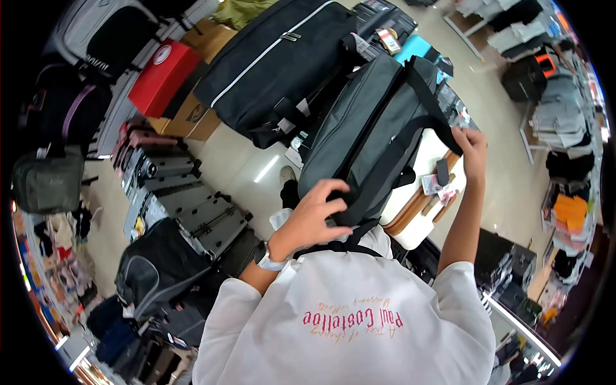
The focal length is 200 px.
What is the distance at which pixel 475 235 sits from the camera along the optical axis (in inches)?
11.76

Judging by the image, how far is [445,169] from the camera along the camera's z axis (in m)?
0.62

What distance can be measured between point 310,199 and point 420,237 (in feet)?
1.77

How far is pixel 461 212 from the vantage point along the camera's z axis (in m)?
0.33

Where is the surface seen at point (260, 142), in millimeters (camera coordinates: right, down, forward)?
(-175, -145, 614)

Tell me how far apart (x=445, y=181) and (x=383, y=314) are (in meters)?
0.60

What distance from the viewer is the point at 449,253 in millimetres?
341

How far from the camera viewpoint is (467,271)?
26.8 cm

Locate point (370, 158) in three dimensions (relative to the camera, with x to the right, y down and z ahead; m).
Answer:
(0.115, -0.059, 0.397)

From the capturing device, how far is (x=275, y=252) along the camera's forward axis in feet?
1.12

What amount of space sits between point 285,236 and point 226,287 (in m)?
0.16

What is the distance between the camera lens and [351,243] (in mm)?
394

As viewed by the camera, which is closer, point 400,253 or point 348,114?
point 348,114

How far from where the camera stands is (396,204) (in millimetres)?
673

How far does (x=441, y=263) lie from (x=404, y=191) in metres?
0.35

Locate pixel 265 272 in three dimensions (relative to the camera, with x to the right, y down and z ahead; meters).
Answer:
(-0.096, 0.167, 0.354)

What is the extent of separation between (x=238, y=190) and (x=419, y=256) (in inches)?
48.05

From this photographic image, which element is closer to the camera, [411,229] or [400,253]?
[411,229]

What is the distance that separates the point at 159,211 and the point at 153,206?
0.04 meters

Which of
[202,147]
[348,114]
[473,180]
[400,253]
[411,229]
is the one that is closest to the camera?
[473,180]

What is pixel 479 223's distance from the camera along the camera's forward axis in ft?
0.96

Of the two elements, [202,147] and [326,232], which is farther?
[202,147]

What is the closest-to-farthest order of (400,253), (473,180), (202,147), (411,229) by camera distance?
1. (473,180)
2. (411,229)
3. (400,253)
4. (202,147)
